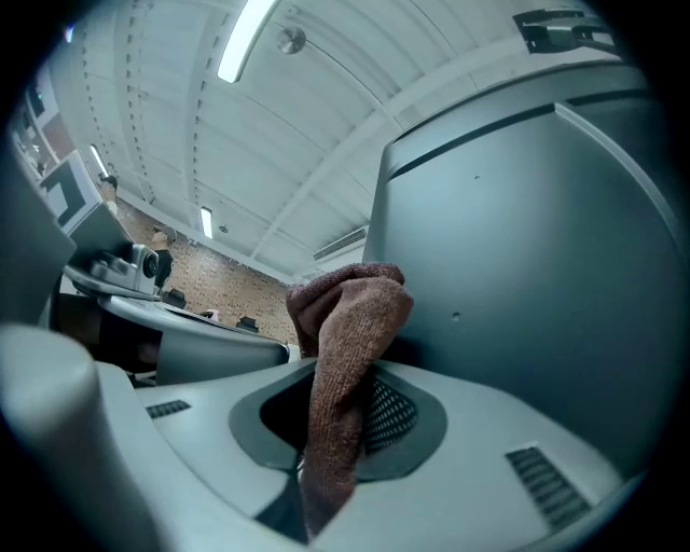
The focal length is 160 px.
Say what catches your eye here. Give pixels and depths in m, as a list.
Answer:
- cloth (350,322): 0.082 m

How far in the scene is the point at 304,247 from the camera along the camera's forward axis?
327.8 centimetres

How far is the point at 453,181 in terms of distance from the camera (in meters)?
0.129

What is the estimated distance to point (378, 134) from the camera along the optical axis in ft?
3.910

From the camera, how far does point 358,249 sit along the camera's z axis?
8.064ft

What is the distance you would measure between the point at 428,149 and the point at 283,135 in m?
1.884

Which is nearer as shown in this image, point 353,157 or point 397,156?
point 397,156

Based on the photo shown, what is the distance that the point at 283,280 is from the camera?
4374mm

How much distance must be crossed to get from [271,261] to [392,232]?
14.671 ft

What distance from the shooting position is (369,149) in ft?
4.424

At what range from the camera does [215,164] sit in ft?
5.416

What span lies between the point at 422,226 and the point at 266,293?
447.2cm

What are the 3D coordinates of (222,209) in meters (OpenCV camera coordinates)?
(-2.313, -1.263, 2.546)

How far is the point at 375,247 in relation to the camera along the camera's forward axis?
0.178 meters

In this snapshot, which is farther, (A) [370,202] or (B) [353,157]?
(A) [370,202]

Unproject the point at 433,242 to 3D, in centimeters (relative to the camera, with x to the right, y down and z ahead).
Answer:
(7.8, -3.0, 13.0)

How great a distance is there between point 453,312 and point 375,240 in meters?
0.114

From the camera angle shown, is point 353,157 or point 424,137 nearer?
point 424,137
